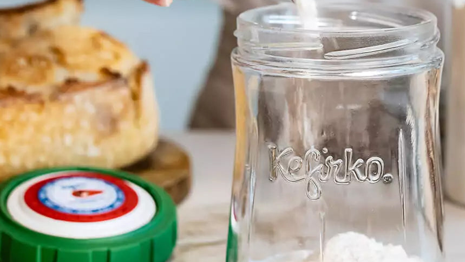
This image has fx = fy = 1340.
[request] Before I go further, how long is the jar rim at pixel (337,34)?
[reply] 0.090 m.
[request] Depth reading at the red white and blue label at pixel (81,204)?
[reply] 0.642 m.
[request] From end to end, how long is the red white and blue label at pixel (81,204)?
[reply] 0.072 m.
